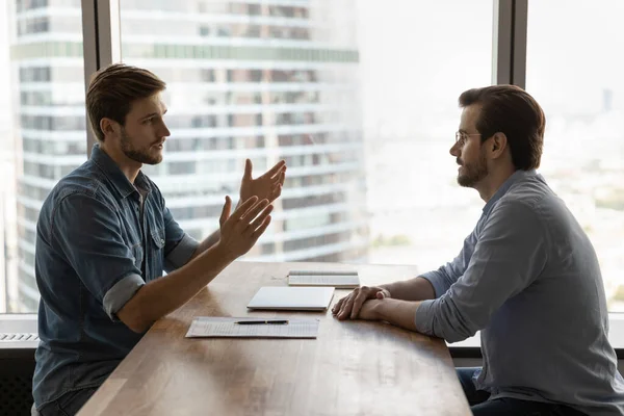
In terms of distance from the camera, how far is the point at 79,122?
10.5 feet

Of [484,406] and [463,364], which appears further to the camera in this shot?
[463,364]

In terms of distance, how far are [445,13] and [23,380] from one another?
2.14 metres

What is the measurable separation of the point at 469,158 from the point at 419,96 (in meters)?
1.04

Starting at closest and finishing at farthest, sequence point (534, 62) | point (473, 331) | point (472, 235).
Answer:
point (473, 331)
point (472, 235)
point (534, 62)

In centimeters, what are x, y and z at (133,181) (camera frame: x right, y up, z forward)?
(-55, 8, 241)

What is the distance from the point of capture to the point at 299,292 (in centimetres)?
232

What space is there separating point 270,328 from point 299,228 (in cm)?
132

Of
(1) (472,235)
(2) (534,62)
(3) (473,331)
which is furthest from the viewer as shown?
(2) (534,62)

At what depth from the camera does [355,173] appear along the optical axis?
10.5ft

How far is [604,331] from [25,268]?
237 cm

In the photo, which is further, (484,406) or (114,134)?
(114,134)

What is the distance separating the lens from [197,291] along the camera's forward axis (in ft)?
6.75

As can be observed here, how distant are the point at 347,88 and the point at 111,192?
124cm

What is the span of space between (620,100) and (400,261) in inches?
42.0

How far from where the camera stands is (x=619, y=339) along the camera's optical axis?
310 centimetres

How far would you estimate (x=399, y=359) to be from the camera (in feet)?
5.66

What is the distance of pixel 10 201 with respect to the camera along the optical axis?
329 centimetres

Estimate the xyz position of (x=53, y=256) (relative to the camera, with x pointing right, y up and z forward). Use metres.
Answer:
(-0.69, -0.13, 2.09)

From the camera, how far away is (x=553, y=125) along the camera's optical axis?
3094mm

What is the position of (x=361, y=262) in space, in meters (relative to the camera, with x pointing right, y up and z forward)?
(0.20, -0.23, 3.26)

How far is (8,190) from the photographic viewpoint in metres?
3.29

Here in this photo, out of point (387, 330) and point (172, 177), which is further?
point (172, 177)
